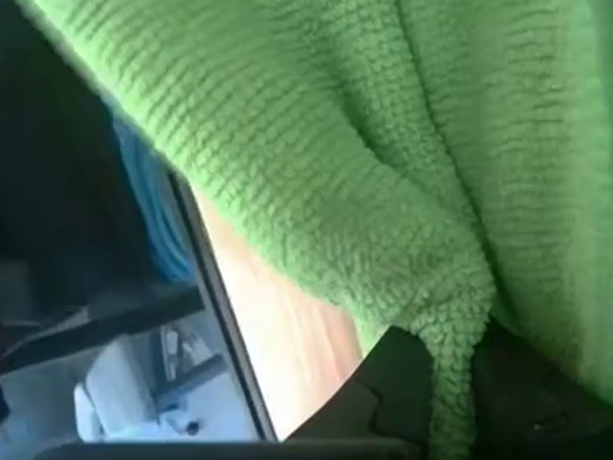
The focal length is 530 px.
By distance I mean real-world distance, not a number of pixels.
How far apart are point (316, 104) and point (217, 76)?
1.8cm

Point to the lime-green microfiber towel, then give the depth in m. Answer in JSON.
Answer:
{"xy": [344, 119], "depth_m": 0.100}

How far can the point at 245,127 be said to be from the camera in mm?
96

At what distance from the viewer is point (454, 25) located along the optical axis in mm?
94

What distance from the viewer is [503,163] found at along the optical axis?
3.62 inches

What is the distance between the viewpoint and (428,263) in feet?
0.30

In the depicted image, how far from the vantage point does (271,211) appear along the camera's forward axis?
0.318ft

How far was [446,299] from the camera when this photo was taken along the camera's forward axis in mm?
89

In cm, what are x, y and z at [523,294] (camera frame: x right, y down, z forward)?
(3.9, 1.2, 9.1)

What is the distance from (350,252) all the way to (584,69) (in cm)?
4.9

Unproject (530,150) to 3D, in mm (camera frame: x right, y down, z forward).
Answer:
(39, -14, 88)

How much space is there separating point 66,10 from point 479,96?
73 mm

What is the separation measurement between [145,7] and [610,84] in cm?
7.9

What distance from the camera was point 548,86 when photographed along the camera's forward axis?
0.09m

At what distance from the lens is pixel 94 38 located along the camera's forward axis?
9.8cm

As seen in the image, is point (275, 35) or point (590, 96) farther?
point (275, 35)
